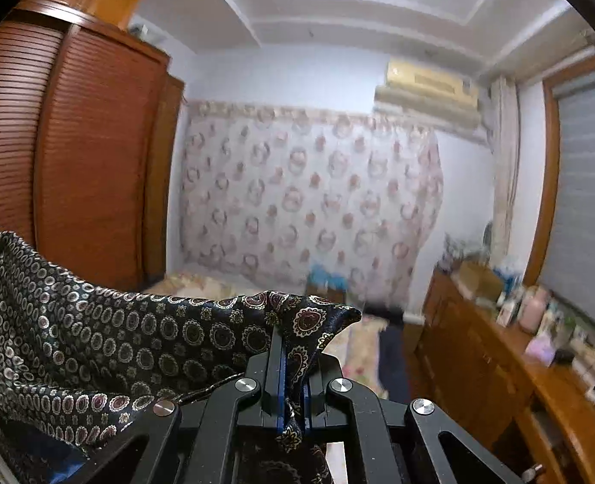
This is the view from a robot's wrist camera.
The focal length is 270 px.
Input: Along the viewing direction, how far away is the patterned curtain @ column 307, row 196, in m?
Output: The patterned curtain @ column 307, row 196 sits about 2.1 m away.
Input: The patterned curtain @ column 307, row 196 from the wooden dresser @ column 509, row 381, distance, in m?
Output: About 1.8 m, straight-line.
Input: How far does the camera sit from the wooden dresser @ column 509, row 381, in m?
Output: Around 0.8 m.
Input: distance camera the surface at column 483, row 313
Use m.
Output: Maybe 1.2 m.
